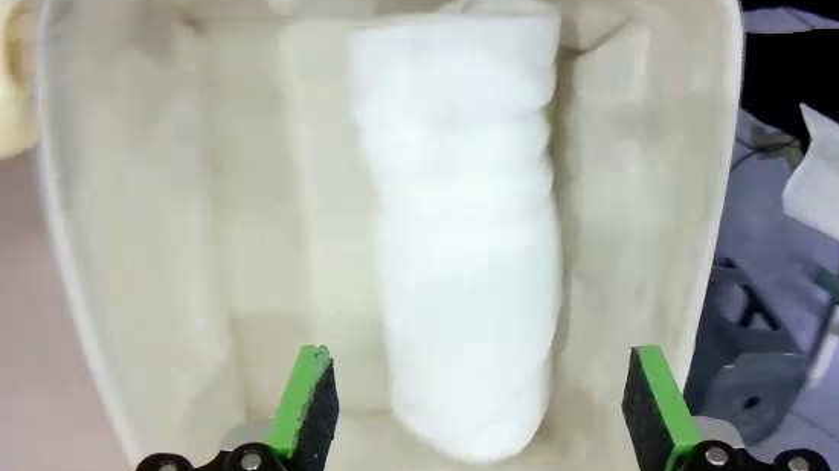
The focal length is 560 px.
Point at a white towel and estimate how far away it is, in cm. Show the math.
Pixel: (458, 267)
Endpoints: (375, 229), (557, 228)
Size in pixels = sqrt((557 - 375)**2 + (229 - 228)**2) = 182 px
Actual size ~ 7.3 cm
Depth = focal length * actual size / size in pixels = 560 * 7.3 / 182 = 22.5 cm
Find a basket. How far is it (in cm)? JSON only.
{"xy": [69, 162], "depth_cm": 14.3}
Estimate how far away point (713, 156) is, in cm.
17.5
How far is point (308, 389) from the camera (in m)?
0.117
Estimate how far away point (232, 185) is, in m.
0.258
